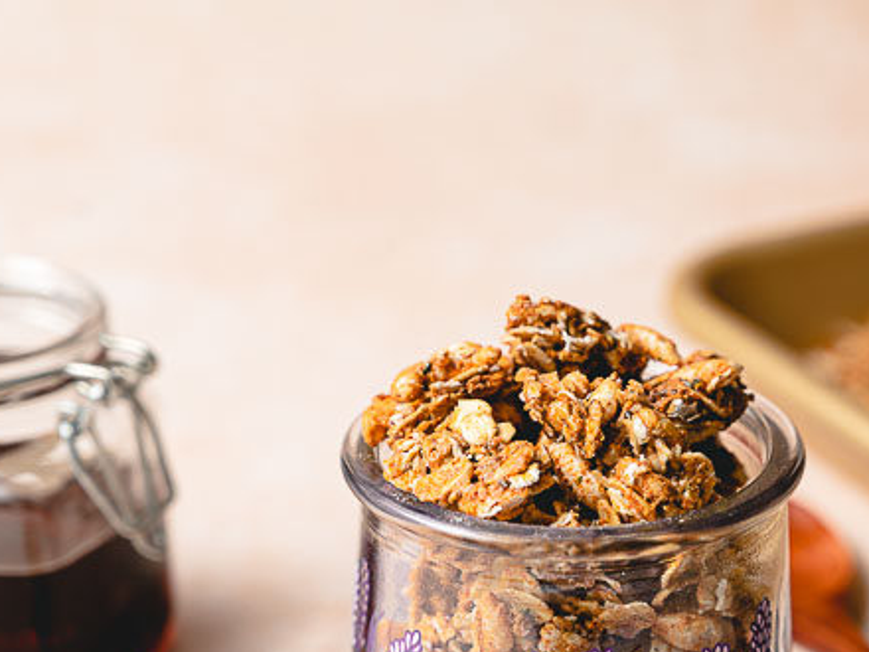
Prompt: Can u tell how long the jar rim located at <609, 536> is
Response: 6.9 centimetres

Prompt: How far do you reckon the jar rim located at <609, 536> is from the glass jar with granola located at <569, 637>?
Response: 1.8 centimetres

